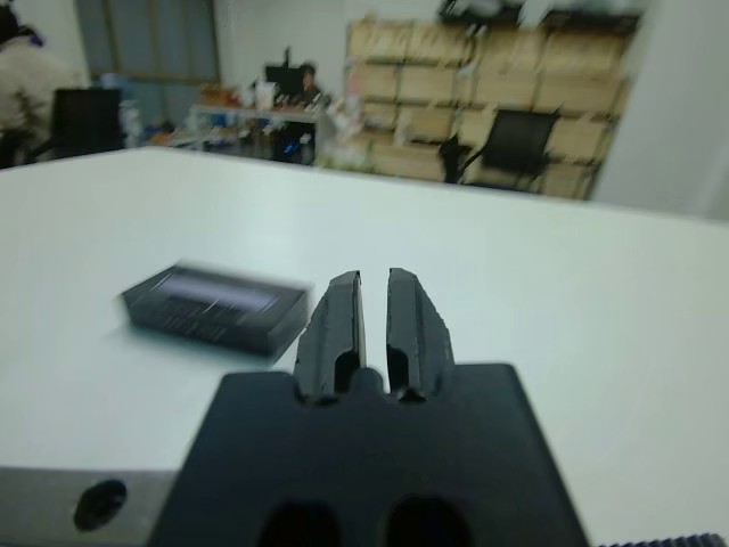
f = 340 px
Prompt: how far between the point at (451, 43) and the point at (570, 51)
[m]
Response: The distance is about 0.809 meters.

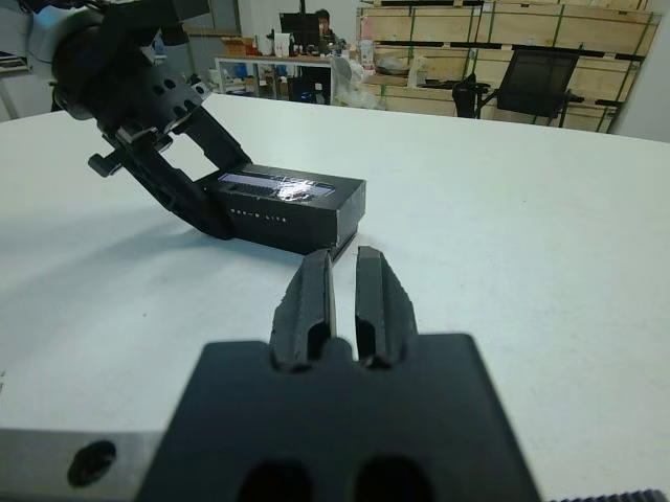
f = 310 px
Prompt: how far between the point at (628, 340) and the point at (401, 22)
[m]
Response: The distance is about 2.835 meters.

